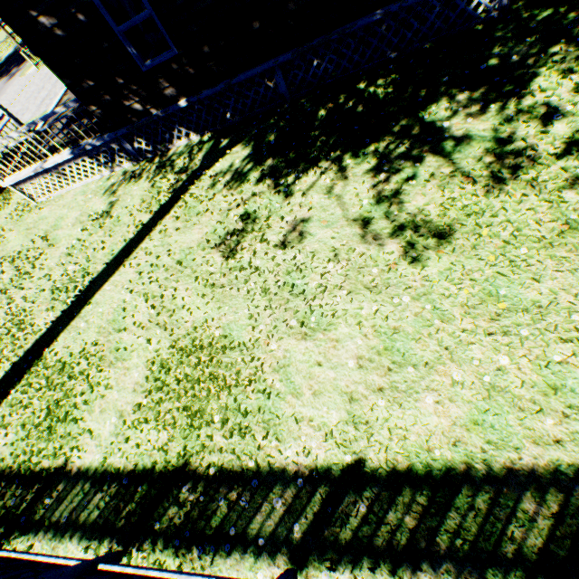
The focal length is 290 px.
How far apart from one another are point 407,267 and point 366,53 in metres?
6.48

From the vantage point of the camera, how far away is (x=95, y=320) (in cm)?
646

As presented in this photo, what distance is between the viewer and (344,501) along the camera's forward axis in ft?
11.0

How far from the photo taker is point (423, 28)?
6504 millimetres

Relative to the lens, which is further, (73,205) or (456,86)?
(73,205)

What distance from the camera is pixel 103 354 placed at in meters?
5.89

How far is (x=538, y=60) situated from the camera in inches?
211

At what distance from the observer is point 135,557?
3.86 meters

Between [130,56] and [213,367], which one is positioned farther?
[130,56]

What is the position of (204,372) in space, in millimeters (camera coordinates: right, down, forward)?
(-1419, 1374, 4805)

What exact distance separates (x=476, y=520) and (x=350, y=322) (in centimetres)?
251

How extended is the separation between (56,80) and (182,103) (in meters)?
19.4

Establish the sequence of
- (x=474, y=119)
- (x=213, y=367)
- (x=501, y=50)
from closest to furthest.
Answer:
(x=213, y=367) < (x=474, y=119) < (x=501, y=50)

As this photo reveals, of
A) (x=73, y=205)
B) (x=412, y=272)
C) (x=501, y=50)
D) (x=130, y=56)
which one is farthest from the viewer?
(x=73, y=205)

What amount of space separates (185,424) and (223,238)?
11.7 feet

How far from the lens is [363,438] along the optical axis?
359cm

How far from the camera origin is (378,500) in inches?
125

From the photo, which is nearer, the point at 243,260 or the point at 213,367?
the point at 213,367

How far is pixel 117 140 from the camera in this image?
28.6 feet

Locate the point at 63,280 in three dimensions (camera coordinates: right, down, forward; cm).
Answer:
(-594, -25, 762)

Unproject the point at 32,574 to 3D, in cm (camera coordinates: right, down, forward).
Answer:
(-308, 342, 346)

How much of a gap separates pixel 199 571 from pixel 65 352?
5140 mm

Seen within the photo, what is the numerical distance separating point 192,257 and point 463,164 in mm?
5438
